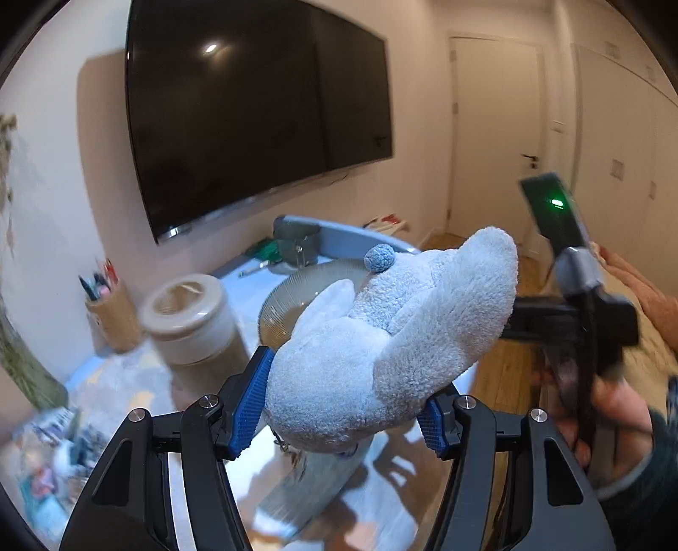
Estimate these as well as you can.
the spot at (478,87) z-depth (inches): 58.8
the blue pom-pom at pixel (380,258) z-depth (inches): 5.0
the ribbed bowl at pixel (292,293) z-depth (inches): 15.9
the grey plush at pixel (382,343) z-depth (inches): 3.8
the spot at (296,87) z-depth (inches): 19.4
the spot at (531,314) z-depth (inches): 4.0
